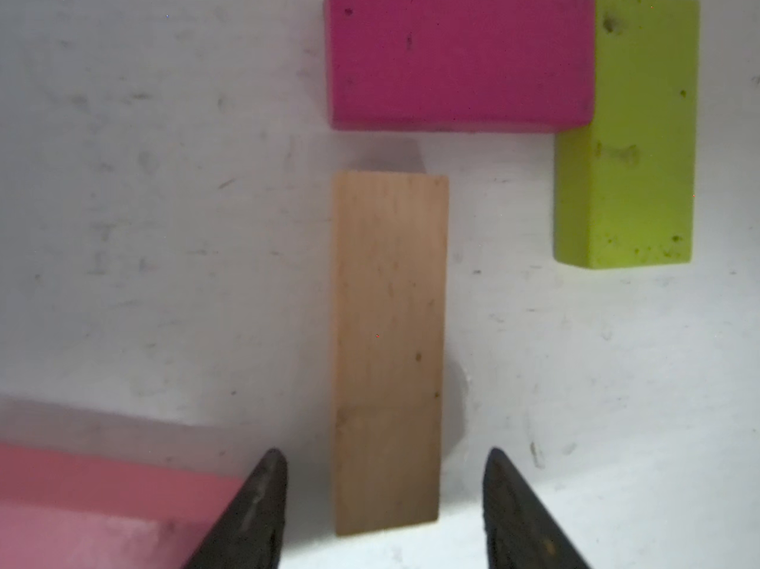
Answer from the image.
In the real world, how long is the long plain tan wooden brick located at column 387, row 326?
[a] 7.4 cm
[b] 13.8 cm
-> [a]
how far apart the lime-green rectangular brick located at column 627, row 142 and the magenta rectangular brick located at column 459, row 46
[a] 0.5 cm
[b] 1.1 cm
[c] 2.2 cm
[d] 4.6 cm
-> [d]
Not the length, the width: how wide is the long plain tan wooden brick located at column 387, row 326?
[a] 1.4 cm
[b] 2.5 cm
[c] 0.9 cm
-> [b]
